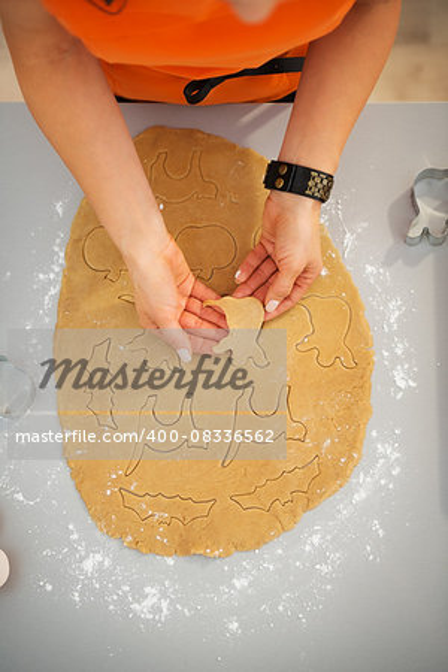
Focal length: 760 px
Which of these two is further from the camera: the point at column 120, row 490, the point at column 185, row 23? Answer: point at column 120, row 490
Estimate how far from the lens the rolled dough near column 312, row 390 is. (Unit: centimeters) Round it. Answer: 77
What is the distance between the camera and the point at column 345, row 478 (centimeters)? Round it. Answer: 76
